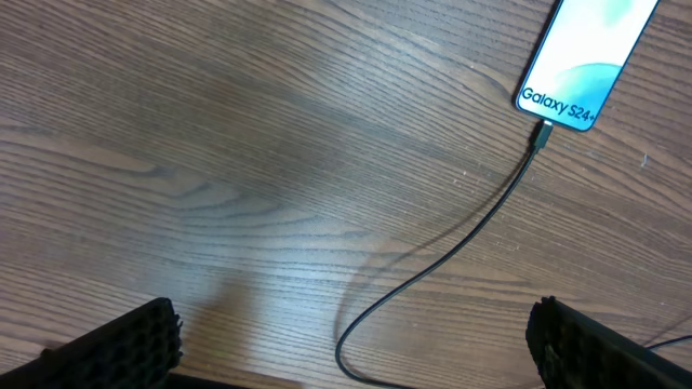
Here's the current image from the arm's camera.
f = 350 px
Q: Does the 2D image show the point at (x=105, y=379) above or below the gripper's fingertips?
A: below
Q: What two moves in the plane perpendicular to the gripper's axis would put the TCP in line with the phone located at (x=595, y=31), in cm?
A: 19.1 to the right, 6.7 up
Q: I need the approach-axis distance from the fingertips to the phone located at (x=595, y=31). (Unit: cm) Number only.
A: 22.5
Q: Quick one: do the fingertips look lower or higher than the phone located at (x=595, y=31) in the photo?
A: lower
